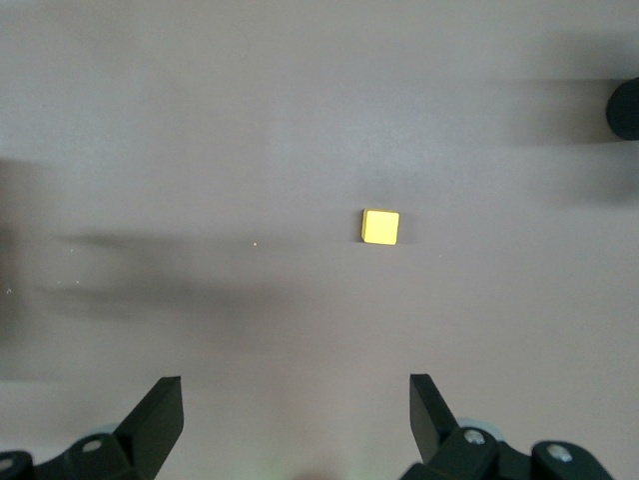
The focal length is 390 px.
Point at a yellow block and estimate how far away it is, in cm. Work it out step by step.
Position in the image: (379, 226)
Endpoints: (362, 225), (397, 228)
Size in the image = √((397 − 362)² + (228 − 225)²) = 35 px
Real size ≈ 5.6 cm
Depth = focal length × real size / size in the image = 390 × 5.6 / 35 = 62.4 cm
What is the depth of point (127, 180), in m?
0.641
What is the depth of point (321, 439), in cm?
70.6
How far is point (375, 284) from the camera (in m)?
0.660
